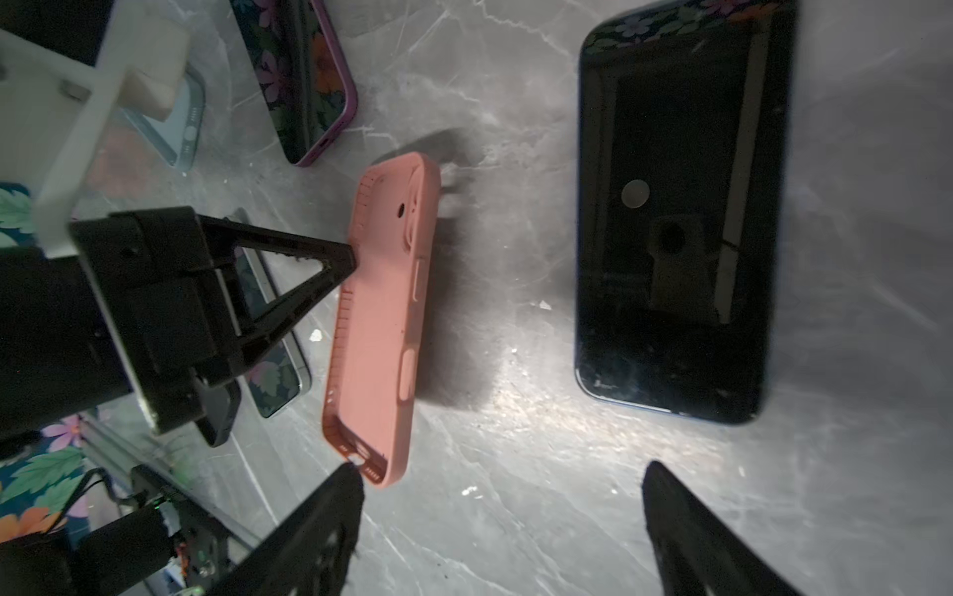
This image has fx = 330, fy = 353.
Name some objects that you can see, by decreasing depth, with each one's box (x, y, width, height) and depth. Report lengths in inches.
1. purple smartphone: [231, 0, 126, 167]; 8.5 in
2. black smartphone: [575, 0, 222, 423]; 5.1 in

